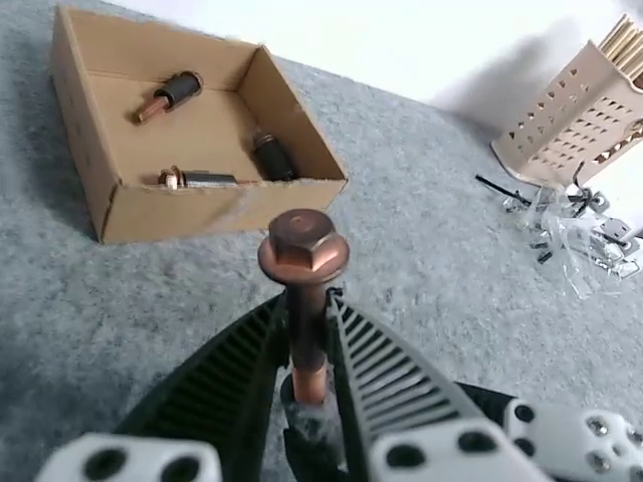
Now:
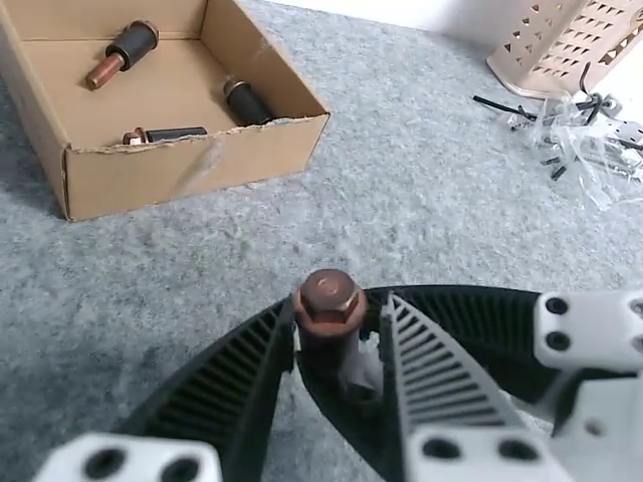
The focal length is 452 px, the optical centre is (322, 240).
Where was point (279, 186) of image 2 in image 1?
hidden
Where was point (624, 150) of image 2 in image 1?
[607, 244]
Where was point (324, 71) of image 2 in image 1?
[343, 134]
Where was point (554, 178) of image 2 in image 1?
[540, 261]
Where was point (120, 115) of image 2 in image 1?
[158, 152]
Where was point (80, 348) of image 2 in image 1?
[96, 365]
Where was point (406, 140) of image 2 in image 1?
[410, 208]
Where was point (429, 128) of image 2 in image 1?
[433, 199]
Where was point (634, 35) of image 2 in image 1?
[627, 142]
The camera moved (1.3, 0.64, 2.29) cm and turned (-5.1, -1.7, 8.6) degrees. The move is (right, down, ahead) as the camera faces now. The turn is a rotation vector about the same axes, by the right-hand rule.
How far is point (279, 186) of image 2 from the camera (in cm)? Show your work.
Same point in image 1: hidden, so can't triangulate
Depth by eye ≈ 29.2 cm
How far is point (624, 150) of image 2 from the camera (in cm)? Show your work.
Same point in image 1: (607, 244)
Lens distortion: small
Without the rotation = (607, 244) rotated by (5.1, 1.7, -8.6) degrees = (623, 159)
Disparity in y = 159 − 150 = 9 px, too small to triangulate
Depth by eye ≈ 54.2 cm
